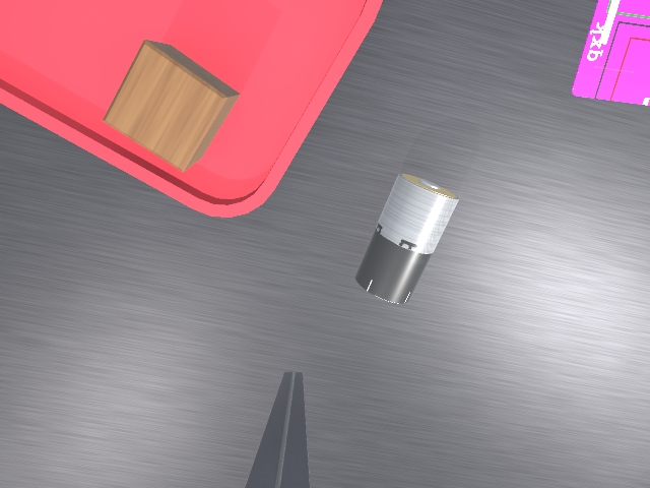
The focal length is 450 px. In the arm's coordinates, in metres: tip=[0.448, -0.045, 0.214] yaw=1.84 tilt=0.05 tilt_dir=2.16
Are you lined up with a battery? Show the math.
Battery: pixel (404, 238)
Where the gripper would land: (302, 233)
Gap right in the image ≈ 0.051 m
Gap up in the image ≈ 0.009 m
Image right, in the arm's axes = (cos(yaw), sin(yaw)) = (cos(1.84), sin(1.84)) = (-0.266, 0.964)
Image up, in the arm's axes = (-sin(yaw), cos(yaw)) = (-0.964, -0.266)
Move = gap right × image right + gap up × image up = 0.051 × (-0.266, 0.964) + 0.009 × (-0.964, -0.266) = (-0.022, 0.047) m
Target = tip + move = (0.448, -0.045) + (-0.022, 0.047) = (0.426, 0.002) m
Distance to move = √((-0.022)² + 0.047²) = 0.052 m
Lined up (within 0.02 m)? 0.052 ≥ 0.02, so no
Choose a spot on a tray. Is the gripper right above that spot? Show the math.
Tray: pixel (226, 39)
Where the gripper would land: (302, 233)
Gap right in the image ≈ -0.036 m
Gap up in the image ≈ 0.099 m
Image right, in the arm's axes = (cos(yaw), sin(yaw)) = (cos(1.84), sin(1.84)) = (-0.266, 0.964)
Image up, in the arm's axes = (-sin(yaw), cos(yaw)) = (-0.964, -0.266)
Move = gap right × image right + gap up × image up = -0.036 × (-0.266, 0.964) + 0.099 × (-0.964, -0.266) = (-0.086, -0.061) m
Target = tip + move = (0.448, -0.045) + (-0.086, -0.061) = (0.362, -0.106) m
Distance to move = √((-0.086)² + (-0.061)²) = 0.105 m
Lined up (within 0.02 m)? 0.105 ≥ 0.02, so no
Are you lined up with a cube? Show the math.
Cube: pixel (170, 105)
Where the gripper would land: (302, 233)
Gap right in the image ≈ -0.054 m
Gap up in the image ≈ 0.071 m
Image right, in the arm's axes = (cos(yaw), sin(yaw)) = (cos(1.84), sin(1.84)) = (-0.266, 0.964)
Image up, in the arm's axes = (-sin(yaw), cos(yaw)) = (-0.964, -0.266)
Move = gap right × image right + gap up × image up = -0.054 × (-0.266, 0.964) + 0.071 × (-0.964, -0.266) = (-0.054, -0.071) m
Target = tip + move = (0.448, -0.045) + (-0.054, -0.071) = (0.394, -0.116) m
Distance to move = √((-0.054)² + (-0.071)²) = 0.089 m
Lined up (within 0.02 m)? 0.089 ≥ 0.02, so no
